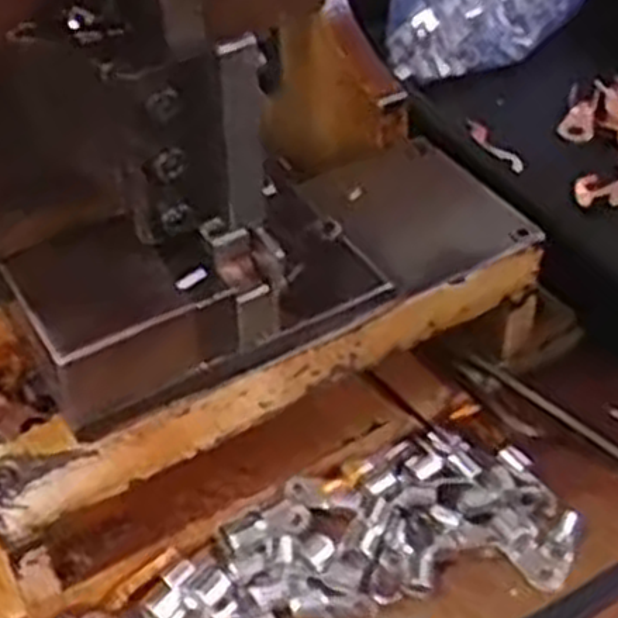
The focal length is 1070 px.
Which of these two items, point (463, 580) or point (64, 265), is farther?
point (463, 580)

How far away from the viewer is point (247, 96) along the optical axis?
31.8 cm

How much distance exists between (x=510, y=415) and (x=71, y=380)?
0.650ft

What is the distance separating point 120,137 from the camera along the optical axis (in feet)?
0.983

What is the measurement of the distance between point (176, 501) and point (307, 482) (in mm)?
53

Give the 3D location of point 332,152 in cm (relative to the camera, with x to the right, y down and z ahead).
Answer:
(1.2, -8.0, 54.4)

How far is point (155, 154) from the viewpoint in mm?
299

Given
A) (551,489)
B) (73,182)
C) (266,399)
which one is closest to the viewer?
(73,182)

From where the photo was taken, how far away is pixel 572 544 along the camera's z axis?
427 mm

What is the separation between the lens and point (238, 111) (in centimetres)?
32.1

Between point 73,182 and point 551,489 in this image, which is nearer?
point 73,182

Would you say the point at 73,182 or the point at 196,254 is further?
the point at 196,254

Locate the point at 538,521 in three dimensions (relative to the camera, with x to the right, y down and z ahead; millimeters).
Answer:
(90, 83, 439)

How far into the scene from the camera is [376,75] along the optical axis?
498mm

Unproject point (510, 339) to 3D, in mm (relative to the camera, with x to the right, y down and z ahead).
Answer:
(88, 13, 478)

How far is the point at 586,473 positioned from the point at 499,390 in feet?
0.159

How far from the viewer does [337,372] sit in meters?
0.419

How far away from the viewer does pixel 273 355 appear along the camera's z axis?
0.392 metres

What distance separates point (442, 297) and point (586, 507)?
10.2 cm

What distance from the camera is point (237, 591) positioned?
42.2 centimetres

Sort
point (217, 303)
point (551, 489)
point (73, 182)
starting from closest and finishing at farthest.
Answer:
1. point (73, 182)
2. point (217, 303)
3. point (551, 489)

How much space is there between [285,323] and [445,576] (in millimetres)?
118

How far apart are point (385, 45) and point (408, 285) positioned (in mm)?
324
